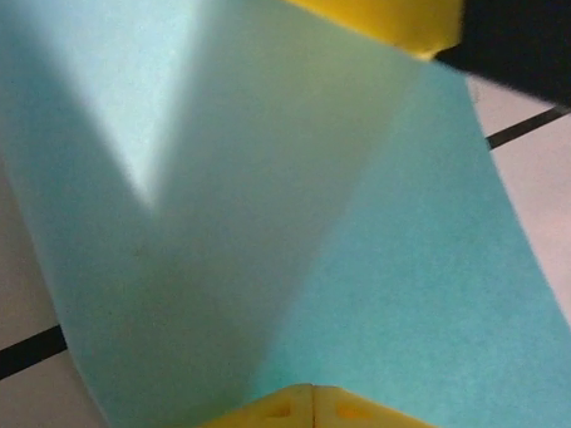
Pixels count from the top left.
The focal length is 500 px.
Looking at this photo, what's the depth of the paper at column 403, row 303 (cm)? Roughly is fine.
12 cm
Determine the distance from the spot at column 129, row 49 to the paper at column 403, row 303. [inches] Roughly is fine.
3 in
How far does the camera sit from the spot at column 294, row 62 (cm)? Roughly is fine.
9 cm
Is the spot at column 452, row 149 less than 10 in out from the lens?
Yes
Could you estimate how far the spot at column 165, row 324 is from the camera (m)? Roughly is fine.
0.08 m
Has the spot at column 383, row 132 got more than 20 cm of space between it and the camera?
No
